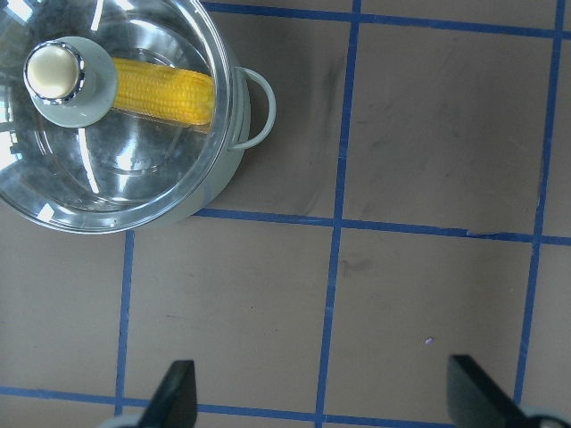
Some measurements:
Operator: Are the gripper fingertips closer than 40 centimeters to the corn? True or false?
Robot: true
Operator: Compute the depth of the lid in camera coordinates. In cm, please.
Robot: 43.2 centimeters
Operator: Must the end effector translate rightward to align with the lid? True or false?
Robot: false
Operator: From what the wrist cam shows, up or down to be dead-on the lid?
Robot: up
